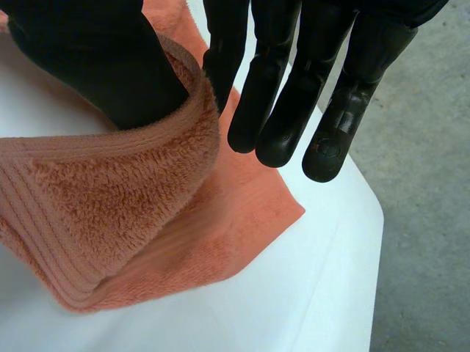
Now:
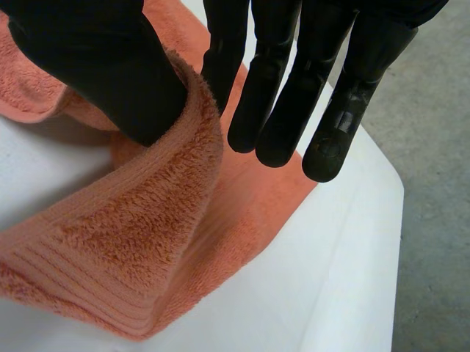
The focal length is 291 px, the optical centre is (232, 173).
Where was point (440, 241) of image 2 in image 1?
[414, 270]
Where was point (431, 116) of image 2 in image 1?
[414, 149]
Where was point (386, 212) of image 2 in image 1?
[366, 243]
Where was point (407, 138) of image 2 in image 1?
[390, 168]
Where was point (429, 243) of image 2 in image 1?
[404, 271]
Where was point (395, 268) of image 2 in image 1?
[372, 302]
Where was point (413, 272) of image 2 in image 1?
[387, 298]
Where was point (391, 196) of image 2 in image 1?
[371, 226]
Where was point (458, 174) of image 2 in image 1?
[436, 207]
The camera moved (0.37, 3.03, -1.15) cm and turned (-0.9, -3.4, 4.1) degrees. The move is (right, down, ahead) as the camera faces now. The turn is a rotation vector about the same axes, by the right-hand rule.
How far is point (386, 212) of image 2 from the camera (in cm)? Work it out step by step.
Match in image 1: (366, 243)
Lens distortion: small
Corrected for the turn = (366, 243) rotated by (0.9, 3.4, -4.1) degrees = (392, 230)
Parallax in y = 230 - 212 = 18 px
Pixels from centre = 230 - 173 = 57 px
Depth = (focal length * move down - pixels from centre * move ahead) / parallax = (291 * 3.03 - 57 * (-1.15)) / 18 = (881.73 - (-65.55)) / 18 = 947.28 / 18 = 52.6 cm
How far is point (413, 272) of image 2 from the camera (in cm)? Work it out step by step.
Match in image 1: (387, 298)
Lens distortion: small
Corrected for the turn = (387, 298) rotated by (0.9, 3.4, -4.1) degrees = (418, 285)
Parallax in y = 285 - 272 = 13 px
Pixels from centre = 285 - 173 = 112 px
Depth = (focal length * move down - pixels from centre * move ahead) / parallax = (291 * 3.03 - 112 * (-1.15)) / 13 = (881.73 - (-128.8)) / 13 = 1010.53 / 13 = 77.7 cm
